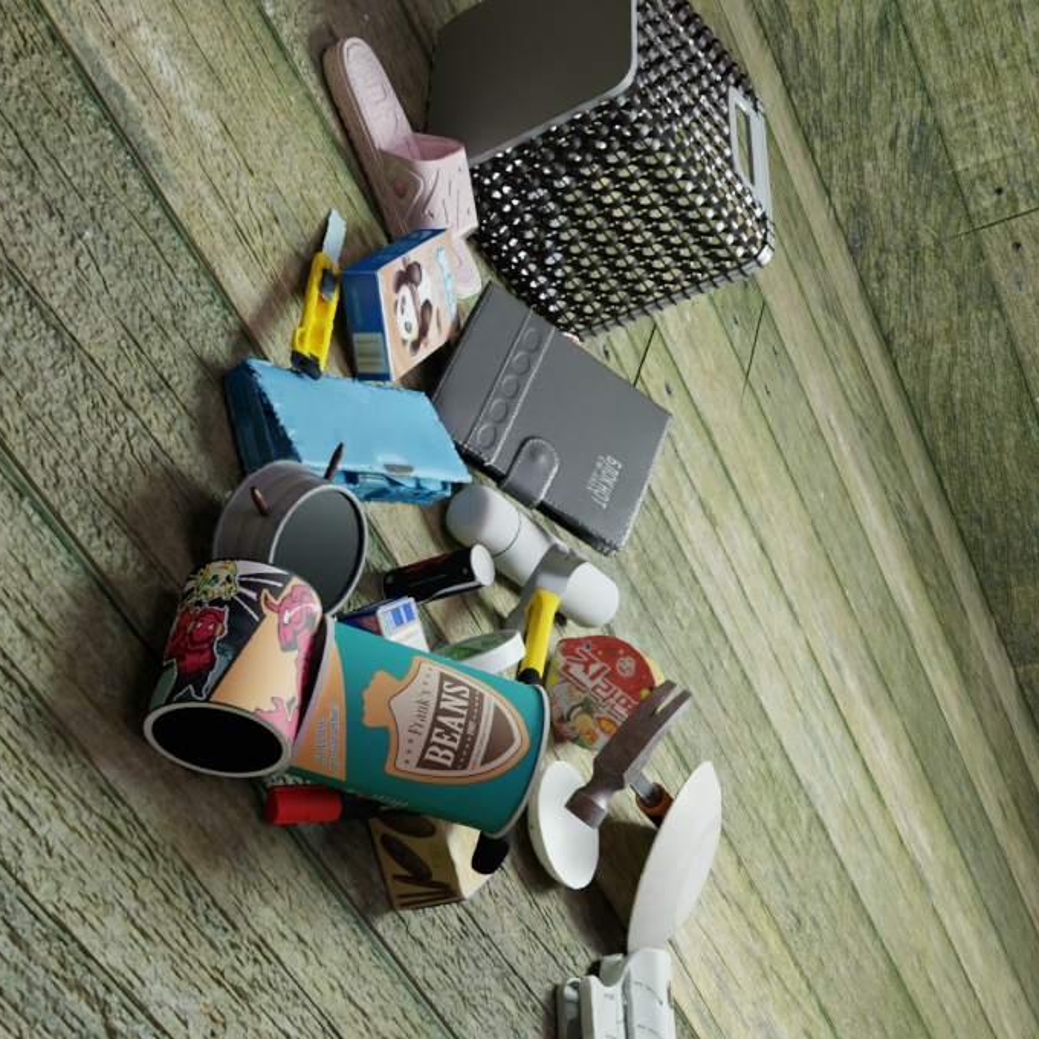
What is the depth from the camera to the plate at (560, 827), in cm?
115.9
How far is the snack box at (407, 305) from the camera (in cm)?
111.5
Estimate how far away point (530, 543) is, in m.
1.188
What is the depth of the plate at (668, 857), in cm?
125.2
